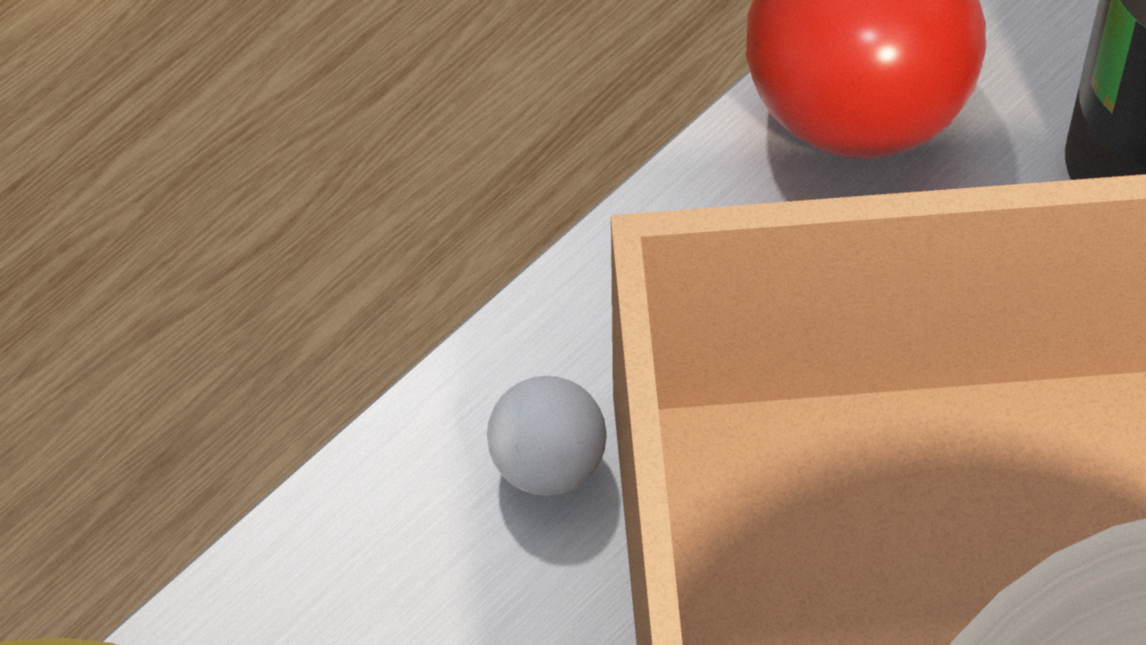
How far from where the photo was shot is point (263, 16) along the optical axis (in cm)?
222.1

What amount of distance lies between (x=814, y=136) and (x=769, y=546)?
14.5 centimetres

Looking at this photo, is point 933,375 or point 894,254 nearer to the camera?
point 894,254

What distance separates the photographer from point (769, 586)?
1.009 meters

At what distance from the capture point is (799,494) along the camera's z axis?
102.5 centimetres

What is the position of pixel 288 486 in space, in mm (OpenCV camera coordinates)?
(-96, 55, 1033)

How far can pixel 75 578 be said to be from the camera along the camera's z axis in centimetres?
200.9

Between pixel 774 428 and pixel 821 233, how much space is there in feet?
0.367

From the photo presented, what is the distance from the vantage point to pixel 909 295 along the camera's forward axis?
98.5cm

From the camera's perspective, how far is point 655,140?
2165mm

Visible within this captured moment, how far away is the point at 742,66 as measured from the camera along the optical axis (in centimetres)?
219.3

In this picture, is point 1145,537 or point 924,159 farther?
point 924,159

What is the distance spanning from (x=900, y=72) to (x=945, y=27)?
0.074 feet

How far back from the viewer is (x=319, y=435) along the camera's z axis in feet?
6.748

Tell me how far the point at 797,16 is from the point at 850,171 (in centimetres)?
7.5

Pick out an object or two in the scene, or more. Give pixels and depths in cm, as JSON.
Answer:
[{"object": "ball", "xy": [546, 435], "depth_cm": 99.8}]

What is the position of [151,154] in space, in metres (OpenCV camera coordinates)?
(-0.298, -0.119, 2.166)

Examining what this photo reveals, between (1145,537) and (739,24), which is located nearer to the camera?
(1145,537)
